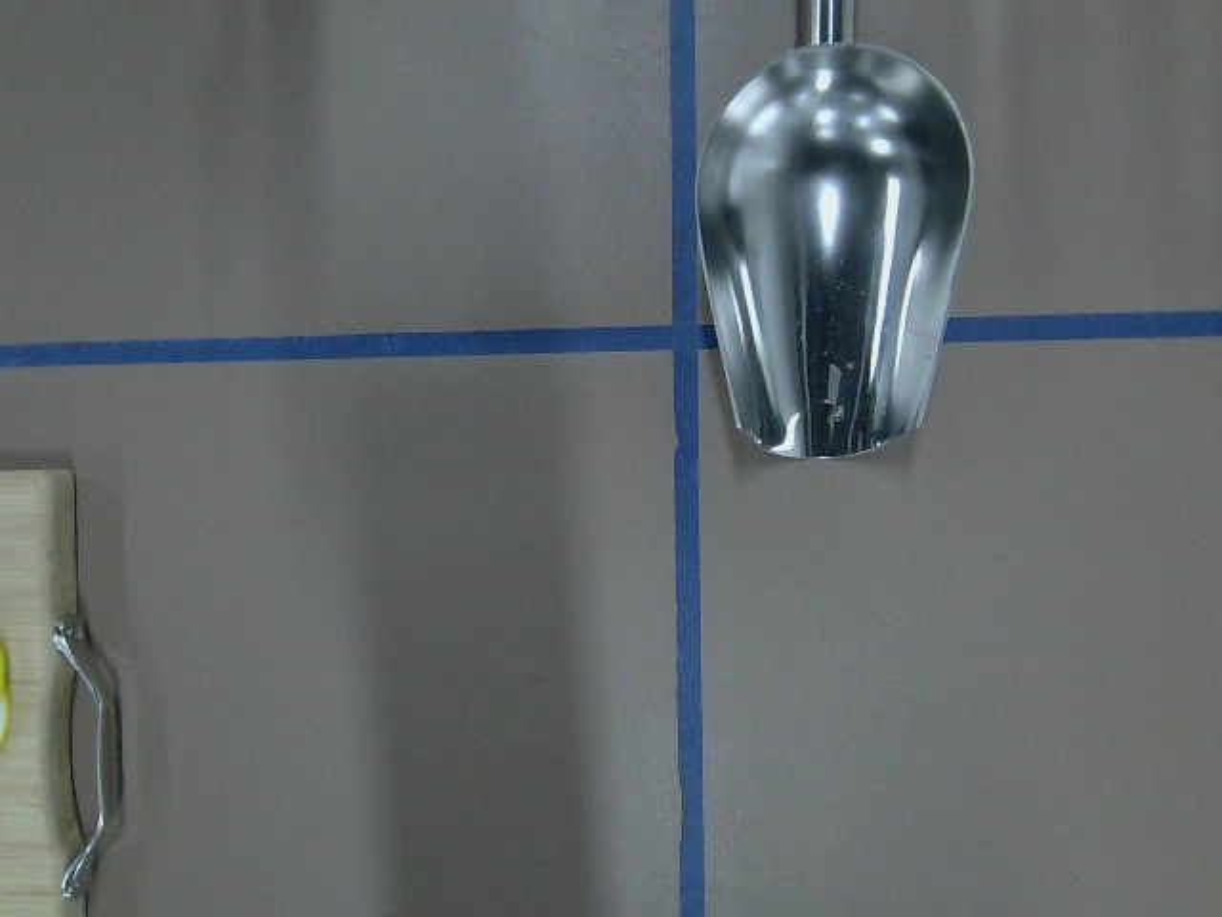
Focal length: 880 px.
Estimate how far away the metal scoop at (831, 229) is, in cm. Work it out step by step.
Physical size ≈ 9.5 cm
Endpoints: (699, 229), (965, 229)
Apparent size = 965 − 699 = 266 px
Distance from the camera = focal length × physical size / apparent size = 880 × 9.5 / 266 = 31.4 cm
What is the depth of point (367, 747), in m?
0.37
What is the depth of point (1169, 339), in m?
0.34
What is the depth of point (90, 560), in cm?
37.7
